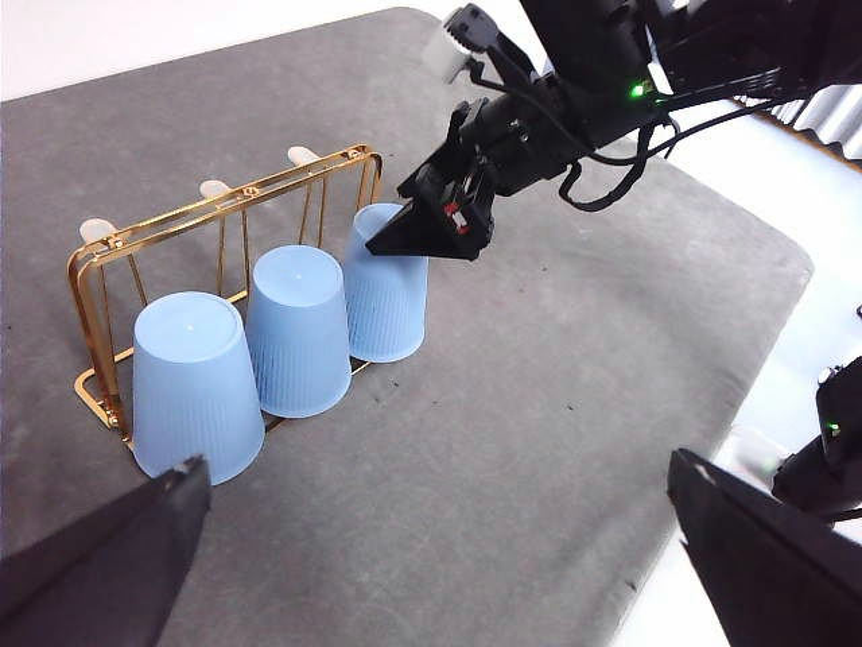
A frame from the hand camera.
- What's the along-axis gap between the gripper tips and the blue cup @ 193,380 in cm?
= 20.4
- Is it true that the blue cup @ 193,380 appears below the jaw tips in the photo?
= no
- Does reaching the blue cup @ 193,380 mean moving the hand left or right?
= left
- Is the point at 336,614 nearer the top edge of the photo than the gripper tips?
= no
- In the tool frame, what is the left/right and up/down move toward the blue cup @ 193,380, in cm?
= left: 13.9 / down: 7.8
